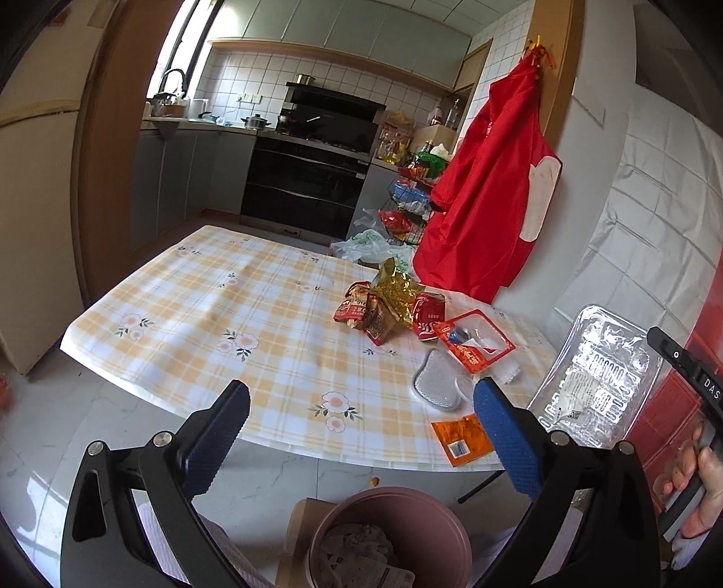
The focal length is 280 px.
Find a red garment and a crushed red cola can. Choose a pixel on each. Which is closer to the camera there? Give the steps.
Red garment: at (493, 192), depth ≈ 70.0 cm
Crushed red cola can: at (428, 309), depth ≈ 56.5 cm
Comparison: 56.5 < 70.0
Closer: crushed red cola can
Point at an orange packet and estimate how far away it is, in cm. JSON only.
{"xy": [465, 442], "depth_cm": 36.9}
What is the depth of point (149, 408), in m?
0.650
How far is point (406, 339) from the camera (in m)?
0.567
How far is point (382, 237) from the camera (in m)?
1.522
